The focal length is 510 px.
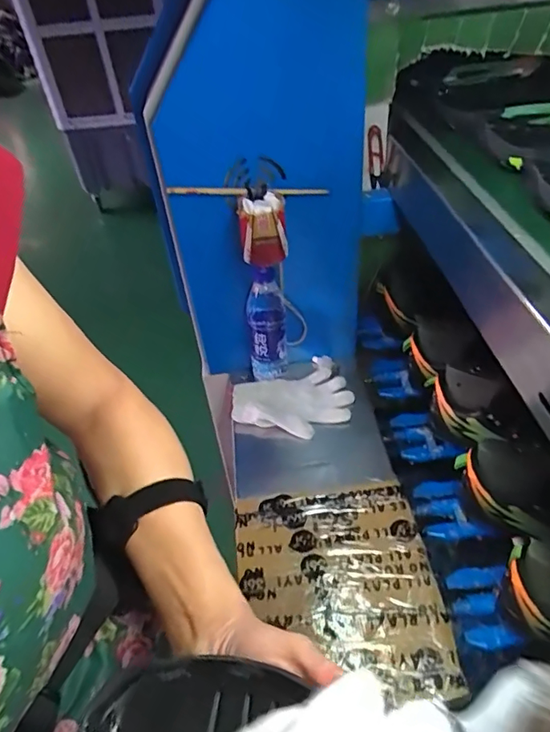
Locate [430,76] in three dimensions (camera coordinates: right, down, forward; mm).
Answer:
(250, -466, 817)

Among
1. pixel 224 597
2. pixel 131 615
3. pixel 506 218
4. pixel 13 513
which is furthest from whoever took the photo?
pixel 506 218

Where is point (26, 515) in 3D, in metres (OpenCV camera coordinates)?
(-0.118, 0.071, 0.241)

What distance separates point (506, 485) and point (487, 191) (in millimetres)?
362

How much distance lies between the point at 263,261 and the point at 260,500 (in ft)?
1.127

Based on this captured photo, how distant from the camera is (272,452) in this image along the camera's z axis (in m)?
0.945

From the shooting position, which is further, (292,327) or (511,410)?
(292,327)

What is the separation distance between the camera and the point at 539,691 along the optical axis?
0.184m

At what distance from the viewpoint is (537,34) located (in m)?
0.648

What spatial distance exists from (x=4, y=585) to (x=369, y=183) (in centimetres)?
71.1

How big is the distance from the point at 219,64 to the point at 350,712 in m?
0.862

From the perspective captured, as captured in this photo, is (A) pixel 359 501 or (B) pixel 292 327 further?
(B) pixel 292 327

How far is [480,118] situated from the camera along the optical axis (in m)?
0.669

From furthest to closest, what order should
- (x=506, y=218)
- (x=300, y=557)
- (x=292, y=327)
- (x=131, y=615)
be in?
(x=292, y=327) → (x=300, y=557) → (x=506, y=218) → (x=131, y=615)

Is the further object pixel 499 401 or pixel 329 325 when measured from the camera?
pixel 329 325

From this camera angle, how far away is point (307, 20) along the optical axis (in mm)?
667

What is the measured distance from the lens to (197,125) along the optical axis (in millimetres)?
889

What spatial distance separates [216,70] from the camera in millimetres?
801

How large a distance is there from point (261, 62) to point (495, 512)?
2.361 ft

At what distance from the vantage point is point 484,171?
611 millimetres

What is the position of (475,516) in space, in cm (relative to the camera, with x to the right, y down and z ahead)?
(28.0, 21.2, 71.2)

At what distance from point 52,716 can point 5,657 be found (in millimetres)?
129

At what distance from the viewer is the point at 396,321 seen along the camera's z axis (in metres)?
0.976
